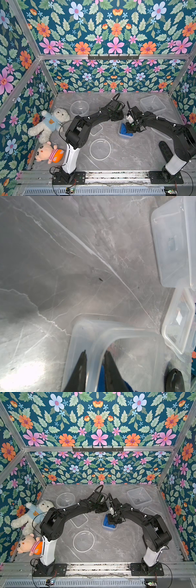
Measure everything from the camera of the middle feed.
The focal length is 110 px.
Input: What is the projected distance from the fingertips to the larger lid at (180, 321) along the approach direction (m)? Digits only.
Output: 0.204
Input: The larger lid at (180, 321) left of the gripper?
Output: no
